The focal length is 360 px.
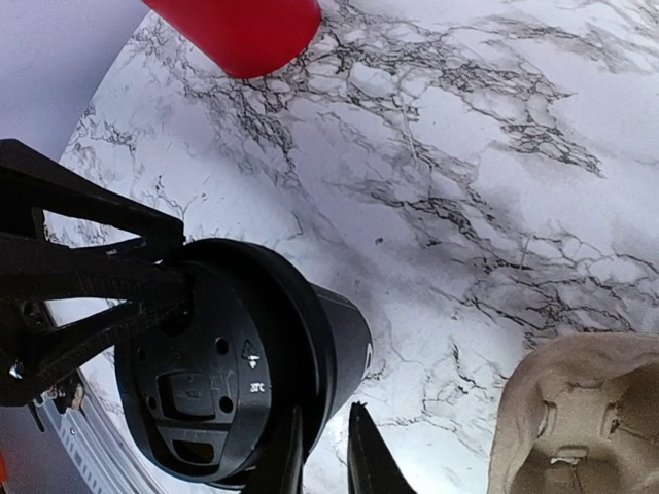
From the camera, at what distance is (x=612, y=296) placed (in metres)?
0.149

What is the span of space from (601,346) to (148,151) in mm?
372

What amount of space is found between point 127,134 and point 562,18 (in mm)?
419

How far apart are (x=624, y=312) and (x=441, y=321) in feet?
0.361

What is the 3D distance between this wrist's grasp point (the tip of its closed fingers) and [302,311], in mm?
34

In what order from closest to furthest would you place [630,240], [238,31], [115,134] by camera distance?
[630,240] < [238,31] < [115,134]

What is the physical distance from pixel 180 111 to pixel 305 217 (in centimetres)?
17.9

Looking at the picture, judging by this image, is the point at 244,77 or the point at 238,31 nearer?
the point at 238,31

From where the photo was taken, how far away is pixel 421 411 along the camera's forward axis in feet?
0.591

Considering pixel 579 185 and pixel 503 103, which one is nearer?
pixel 579 185

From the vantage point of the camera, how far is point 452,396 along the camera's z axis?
0.175m

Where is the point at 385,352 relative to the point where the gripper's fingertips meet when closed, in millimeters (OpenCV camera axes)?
(36, 10, 101)

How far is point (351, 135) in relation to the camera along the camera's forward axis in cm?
22.8

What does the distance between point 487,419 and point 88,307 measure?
369mm

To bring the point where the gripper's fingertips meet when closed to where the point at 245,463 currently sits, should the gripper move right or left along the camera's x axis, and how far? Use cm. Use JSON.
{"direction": "left", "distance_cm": 2.2}

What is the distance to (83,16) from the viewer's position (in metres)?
0.343

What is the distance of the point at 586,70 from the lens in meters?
0.171

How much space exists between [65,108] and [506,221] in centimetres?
54.3

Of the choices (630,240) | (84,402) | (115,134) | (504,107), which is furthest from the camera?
(115,134)

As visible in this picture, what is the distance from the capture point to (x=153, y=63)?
0.345 m

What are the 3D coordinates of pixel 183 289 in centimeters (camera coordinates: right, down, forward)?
(-4.1, 1.4, 10.1)

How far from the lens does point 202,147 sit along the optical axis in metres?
0.280

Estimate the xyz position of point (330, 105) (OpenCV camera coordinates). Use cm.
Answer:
(0.6, -9.8, 23.9)

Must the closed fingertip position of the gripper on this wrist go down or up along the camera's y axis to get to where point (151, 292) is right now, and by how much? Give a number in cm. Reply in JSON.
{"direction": "up", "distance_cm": 3.8}

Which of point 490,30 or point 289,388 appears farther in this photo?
point 490,30

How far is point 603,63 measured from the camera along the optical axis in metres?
0.166

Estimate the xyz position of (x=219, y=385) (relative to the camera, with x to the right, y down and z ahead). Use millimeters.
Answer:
(-29, 40, 93)
